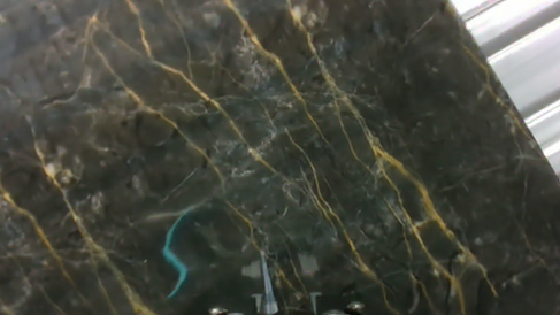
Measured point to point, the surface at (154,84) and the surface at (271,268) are 11.2 centimeters apart.
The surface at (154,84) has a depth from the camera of 26.4 centimeters.
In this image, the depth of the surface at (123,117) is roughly 26.4 centimeters.
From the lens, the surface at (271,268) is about 27.1 centimeters away.
